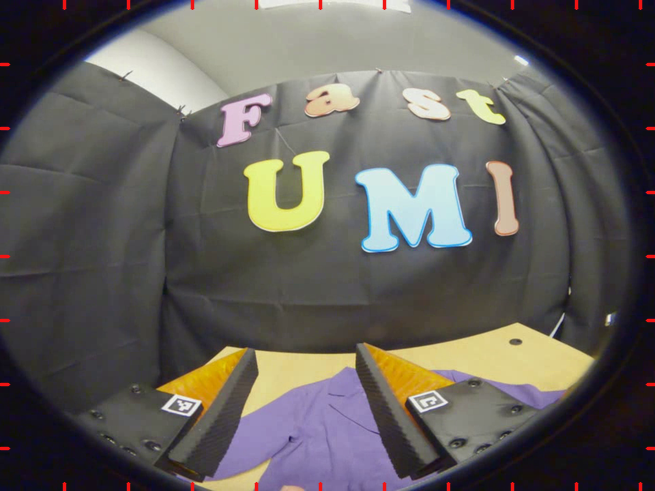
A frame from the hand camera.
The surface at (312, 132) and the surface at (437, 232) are 68.1 centimetres apart.
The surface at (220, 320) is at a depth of 80.9 centimetres.
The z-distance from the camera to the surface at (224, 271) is 81.8 centimetres.
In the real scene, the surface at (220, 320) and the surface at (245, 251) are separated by 36.9 centimetres, point to point.
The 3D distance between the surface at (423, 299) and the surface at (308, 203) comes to 56.9 centimetres.
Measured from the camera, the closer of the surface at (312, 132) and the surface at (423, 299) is the surface at (423, 299).
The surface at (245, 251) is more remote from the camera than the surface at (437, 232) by 11.6 centimetres.
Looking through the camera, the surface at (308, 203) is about 78.6 centimetres away.
